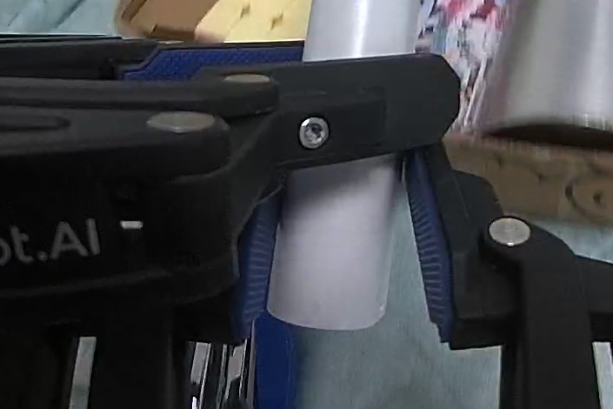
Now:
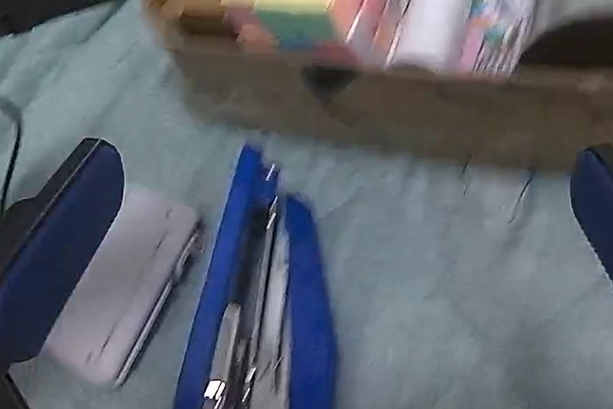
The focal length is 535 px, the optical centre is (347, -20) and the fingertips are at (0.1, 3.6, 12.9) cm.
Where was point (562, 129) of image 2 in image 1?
[512, 183]
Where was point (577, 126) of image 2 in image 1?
[526, 183]
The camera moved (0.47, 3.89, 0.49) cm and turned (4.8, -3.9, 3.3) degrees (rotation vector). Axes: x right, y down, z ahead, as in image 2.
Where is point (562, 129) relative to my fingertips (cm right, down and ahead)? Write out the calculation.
Same point in image 1: (512, 183)
Lens distortion: large, but it mostly cancels out here
With the camera's turn undone = (512, 183) rotated by (-4.8, 3.9, -3.3) degrees = (573, 230)
Disparity in y = 230 - 129 = 101 px
Pixels from centre = 230 - (-20) = 250 px
Depth = (focal length * move down - pixels from centre * move ahead) / disparity = (535 * 3.89 - 250 * 0.49) / 101 = (2081.15 - 122.5) / 101 = 1958.65 / 101 = 19.4 cm
Right of the camera ~ 8.5 cm
Down from the camera ~ 5.9 cm
From the fingertips = (right, down, depth) - fingertips = (8.5, 5.9, 19.4) - (0.1, 3.6, 12.9) = (8.4, 2.3, 6.5) cm
Between the fingers? no
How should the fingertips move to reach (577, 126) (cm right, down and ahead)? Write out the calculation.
Same point in image 1: (526, 183)
Lens distortion: large, but it mostly cancels out here
With the camera's turn undone = (526, 183) rotated by (-4.8, 3.9, -3.3) degrees = (589, 230)
Disparity in y = 230 - 126 = 104 px
Pixels from centre = 230 - (-20) = 250 px
Depth = (focal length * move down - pixels from centre * move ahead) / disparity = (535 * 3.89 - 250 * 0.49) / 104 = (2081.15 - 122.5) / 104 = 1958.65 / 104 = 18.8 cm
Right of the camera ~ 8.9 cm
Down from the camera ~ 5.6 cm
From the fingertips = (right, down, depth) - fingertips = (8.9, 5.6, 18.8) - (0.1, 3.6, 12.9) = (8.8, 2.0, 5.9) cm
Between the fingers? no
